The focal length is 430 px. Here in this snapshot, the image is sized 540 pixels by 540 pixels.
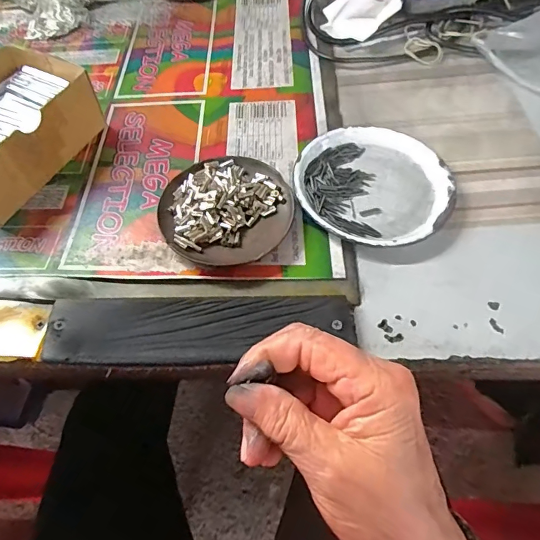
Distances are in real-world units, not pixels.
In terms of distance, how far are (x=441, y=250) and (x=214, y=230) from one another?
18.7 centimetres

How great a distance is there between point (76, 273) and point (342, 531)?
0.267 meters

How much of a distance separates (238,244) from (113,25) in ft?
1.335

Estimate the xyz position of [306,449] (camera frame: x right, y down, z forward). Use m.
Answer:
(0.014, 0.075, 0.195)

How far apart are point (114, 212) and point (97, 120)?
11.4cm

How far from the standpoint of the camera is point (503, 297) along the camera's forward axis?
348 millimetres

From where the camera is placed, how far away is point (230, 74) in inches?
18.91

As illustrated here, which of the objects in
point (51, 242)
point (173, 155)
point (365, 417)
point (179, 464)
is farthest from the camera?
point (179, 464)

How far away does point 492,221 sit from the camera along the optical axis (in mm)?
380

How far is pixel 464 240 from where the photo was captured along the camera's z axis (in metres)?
0.370

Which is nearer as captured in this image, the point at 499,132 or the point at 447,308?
the point at 447,308

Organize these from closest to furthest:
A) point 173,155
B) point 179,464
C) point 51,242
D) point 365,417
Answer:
point 365,417, point 51,242, point 173,155, point 179,464

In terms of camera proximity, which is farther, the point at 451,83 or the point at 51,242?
the point at 451,83

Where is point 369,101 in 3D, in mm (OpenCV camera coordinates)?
(106, -184, 458)

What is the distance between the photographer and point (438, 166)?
15.73 inches

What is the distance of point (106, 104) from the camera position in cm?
46.0

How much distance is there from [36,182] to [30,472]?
488 millimetres

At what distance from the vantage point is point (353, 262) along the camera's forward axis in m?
0.360

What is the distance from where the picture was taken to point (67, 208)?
386mm

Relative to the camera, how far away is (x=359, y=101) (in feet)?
1.499

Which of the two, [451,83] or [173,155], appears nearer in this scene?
[173,155]

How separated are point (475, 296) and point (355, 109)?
22.6 centimetres

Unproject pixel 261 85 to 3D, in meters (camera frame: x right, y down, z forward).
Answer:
(-0.011, -0.212, 0.470)
